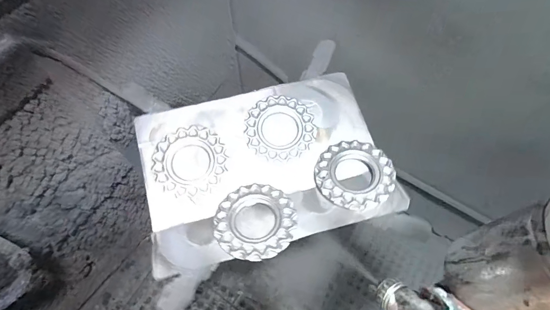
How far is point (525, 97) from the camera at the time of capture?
65.9 centimetres

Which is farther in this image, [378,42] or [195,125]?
[378,42]

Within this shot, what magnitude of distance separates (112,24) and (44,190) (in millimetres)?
403

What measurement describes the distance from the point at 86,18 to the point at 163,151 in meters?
0.31

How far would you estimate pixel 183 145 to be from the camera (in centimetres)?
70.1

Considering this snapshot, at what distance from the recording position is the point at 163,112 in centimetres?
73.6

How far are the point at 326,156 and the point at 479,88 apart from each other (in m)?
0.40

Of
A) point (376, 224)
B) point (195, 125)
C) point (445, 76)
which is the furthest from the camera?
point (445, 76)

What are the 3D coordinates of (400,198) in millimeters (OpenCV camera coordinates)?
(254, 88, 643)

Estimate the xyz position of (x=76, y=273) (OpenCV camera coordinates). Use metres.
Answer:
(-0.619, 0.369, 0.988)

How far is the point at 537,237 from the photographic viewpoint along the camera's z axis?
0.20 m

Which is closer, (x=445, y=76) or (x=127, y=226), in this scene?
(x=445, y=76)

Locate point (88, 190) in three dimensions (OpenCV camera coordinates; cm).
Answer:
(-48.4, 9.3, 82.4)

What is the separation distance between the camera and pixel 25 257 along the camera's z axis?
1.922 feet

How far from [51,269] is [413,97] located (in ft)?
3.62

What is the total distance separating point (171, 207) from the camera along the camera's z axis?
663mm

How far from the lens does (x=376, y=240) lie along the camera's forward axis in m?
1.31

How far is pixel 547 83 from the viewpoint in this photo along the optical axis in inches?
24.54

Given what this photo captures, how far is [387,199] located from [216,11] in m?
0.75

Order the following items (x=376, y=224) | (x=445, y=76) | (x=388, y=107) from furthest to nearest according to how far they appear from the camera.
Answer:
(x=388, y=107) > (x=445, y=76) > (x=376, y=224)

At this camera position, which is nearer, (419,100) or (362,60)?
(419,100)

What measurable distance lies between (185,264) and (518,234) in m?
0.52

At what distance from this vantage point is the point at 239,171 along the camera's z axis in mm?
691
